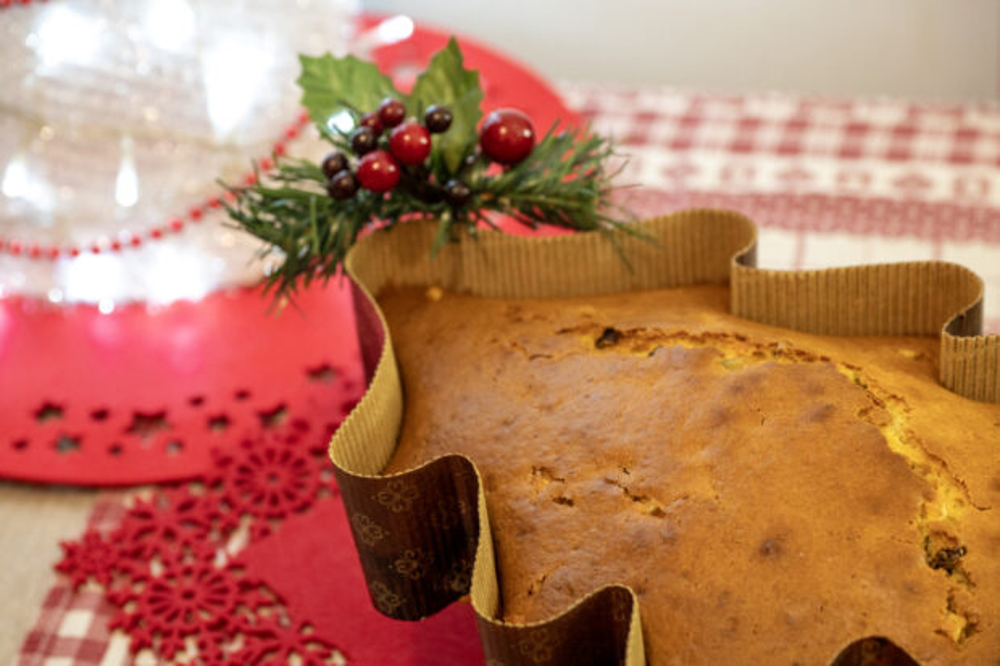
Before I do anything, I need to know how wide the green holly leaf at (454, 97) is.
2.2 centimeters
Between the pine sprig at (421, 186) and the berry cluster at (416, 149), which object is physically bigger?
the pine sprig
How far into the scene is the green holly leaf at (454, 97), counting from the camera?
53.8 centimeters
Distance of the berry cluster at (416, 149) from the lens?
50.8 centimeters
